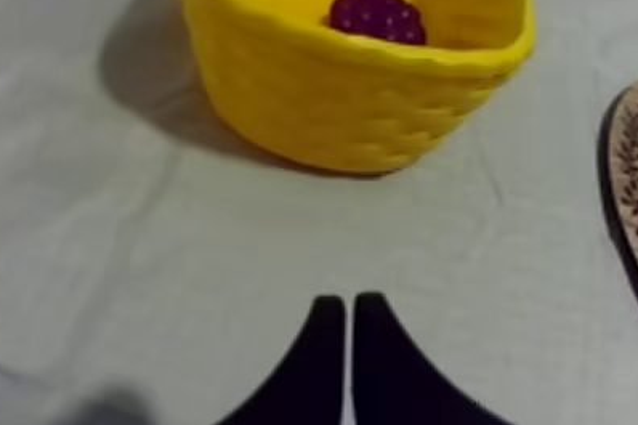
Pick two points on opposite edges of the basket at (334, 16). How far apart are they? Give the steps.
True size ≈ 17.6 cm
Edge pixels: (186, 16), (533, 16)
Size in pixels = 533 − 186 = 347 px
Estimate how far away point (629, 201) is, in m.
0.381
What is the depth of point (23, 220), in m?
0.302
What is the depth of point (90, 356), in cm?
26.5
